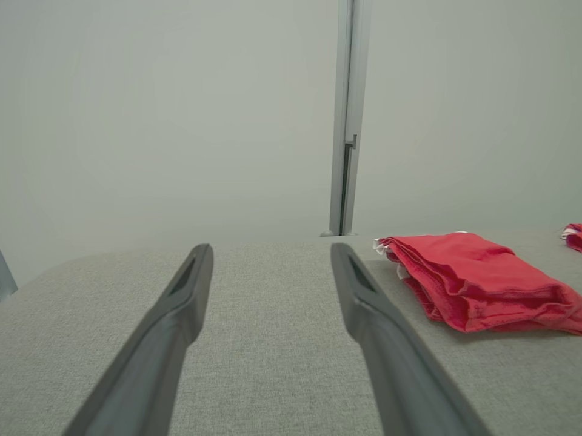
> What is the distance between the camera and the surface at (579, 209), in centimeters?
It's about 89.8 cm away.
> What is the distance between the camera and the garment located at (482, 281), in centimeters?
It's about 28.2 cm away.
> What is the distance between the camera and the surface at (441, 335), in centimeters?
It's about 28.6 cm away.
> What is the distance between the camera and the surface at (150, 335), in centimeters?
It's about 6.4 cm away.
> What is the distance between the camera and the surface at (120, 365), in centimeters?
It's about 5.8 cm away.
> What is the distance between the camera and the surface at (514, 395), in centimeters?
It's about 22.8 cm away.
